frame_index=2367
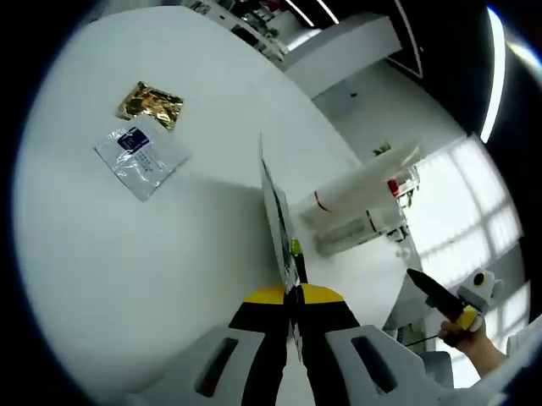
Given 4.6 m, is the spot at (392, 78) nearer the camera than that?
yes
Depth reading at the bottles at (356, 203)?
0.226 m
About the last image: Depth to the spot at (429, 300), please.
0.198 m
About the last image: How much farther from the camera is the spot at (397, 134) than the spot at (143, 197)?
2.038 m
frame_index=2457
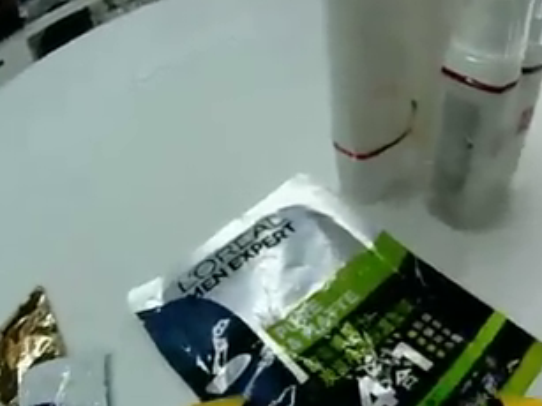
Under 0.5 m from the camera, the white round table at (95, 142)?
yes
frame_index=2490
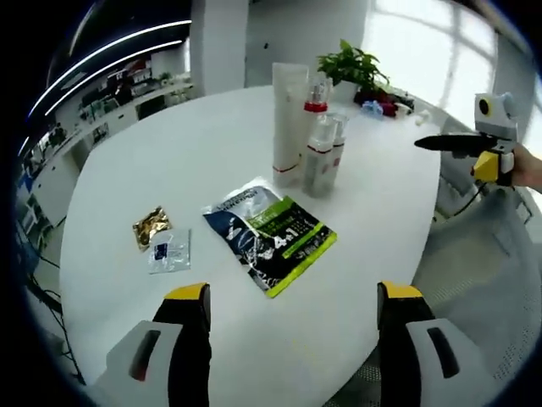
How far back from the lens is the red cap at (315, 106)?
0.225 m
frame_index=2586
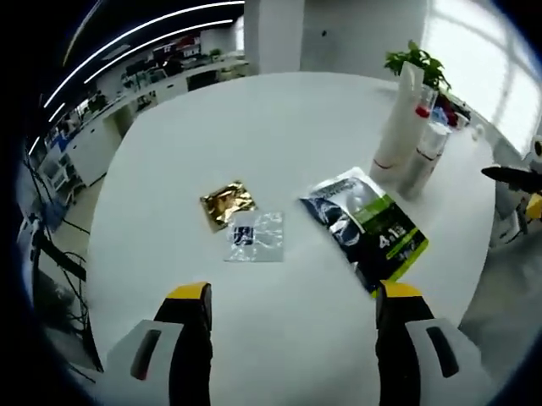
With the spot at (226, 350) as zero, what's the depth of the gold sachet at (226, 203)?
0.105 m
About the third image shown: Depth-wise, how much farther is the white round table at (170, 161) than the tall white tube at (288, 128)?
0.113 m
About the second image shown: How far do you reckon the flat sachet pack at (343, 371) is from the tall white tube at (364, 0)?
0.143 m
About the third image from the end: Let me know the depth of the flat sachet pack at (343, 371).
0.130 m
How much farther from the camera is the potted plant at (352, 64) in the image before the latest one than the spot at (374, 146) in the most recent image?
0.363 m
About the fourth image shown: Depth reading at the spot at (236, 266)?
0.174 m
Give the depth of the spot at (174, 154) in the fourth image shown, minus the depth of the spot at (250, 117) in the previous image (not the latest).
-0.224 m
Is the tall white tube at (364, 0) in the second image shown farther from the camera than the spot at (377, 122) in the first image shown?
no
